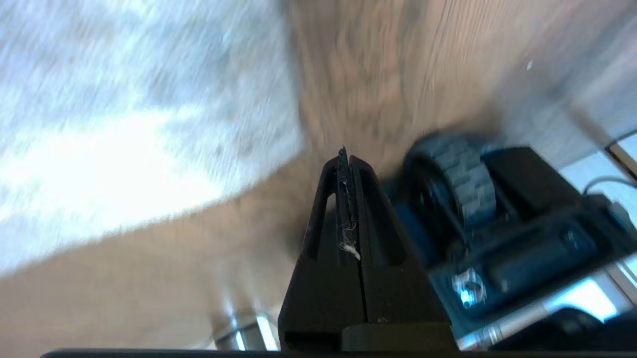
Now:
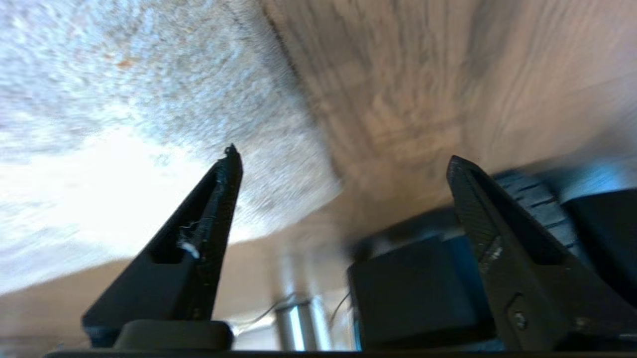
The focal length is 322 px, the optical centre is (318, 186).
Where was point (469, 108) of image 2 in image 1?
[407, 54]
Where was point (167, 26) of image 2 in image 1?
out of view
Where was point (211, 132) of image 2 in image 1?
[207, 48]
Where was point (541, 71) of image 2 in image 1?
[455, 22]
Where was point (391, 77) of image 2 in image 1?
[353, 13]
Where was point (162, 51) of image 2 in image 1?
out of view
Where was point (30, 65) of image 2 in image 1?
out of view
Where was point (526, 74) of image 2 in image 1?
[445, 24]
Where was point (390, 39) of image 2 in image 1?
out of view
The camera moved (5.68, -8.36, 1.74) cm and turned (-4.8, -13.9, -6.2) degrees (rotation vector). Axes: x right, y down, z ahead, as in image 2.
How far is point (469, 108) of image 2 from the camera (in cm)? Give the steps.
Match in image 1: (407, 54)
Lens distortion: small
Corrected for the turn = (407, 54) rotated by (4.8, 13.9, 6.2) degrees = (523, 21)
Shift in y = 21 - 108 = -87 px
Pixels from centre = 21 - 186 = -165 px
Depth = (focal length * move down - pixels from centre * move ahead) / shift = (322 * (-8.36) - (-165) * 1.74) / (-87) = (-2691.92 - (-287.1)) / (-87) = -2404.82 / (-87) = 27.6 cm
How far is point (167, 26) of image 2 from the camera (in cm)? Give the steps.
Match in image 1: out of view, so can't triangulate
Depth by eye ~ 13.5 cm
